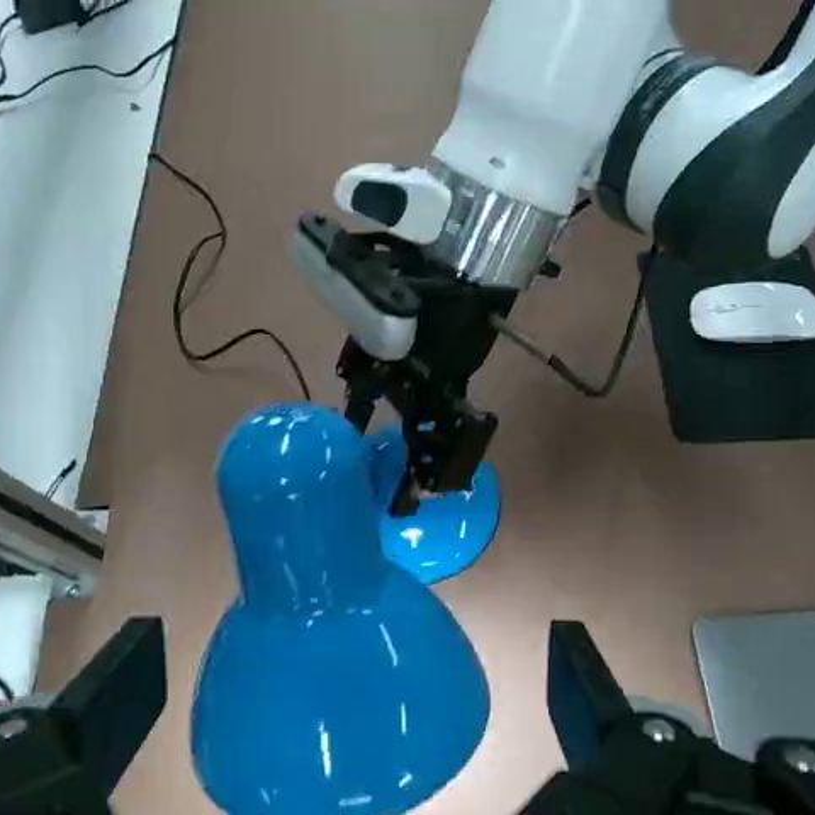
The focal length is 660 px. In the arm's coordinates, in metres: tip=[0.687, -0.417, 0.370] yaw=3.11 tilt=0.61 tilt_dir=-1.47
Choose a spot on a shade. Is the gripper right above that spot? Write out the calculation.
Shade: pixel (343, 681)
Where the gripper would land: (392, 666)
Gap right in the image ≈ -0.016 m
Gap up in the image ≈ -0.006 m
Image right, in the arm's axes = (cos(yaw), sin(yaw)) = (cos(3.11), sin(3.11)) = (-1.000, 0.032)
Image up, in the arm's axes = (-sin(yaw), cos(yaw)) = (-0.032, -1.000)
Move = gap right × image right + gap up × image up = -0.016 × (-1.000, 0.032) + (-0.006) × (-0.032, -1.000) = (0.016, 0.005) m
New position = tip + move = (0.687, -0.417) + (0.016, 0.005) = (0.703, -0.412) m
Length of the move = √(0.016² + 0.005²) = 0.017 m
Lined up (within 0.02 m)? 0.017 < 0.02, so yes
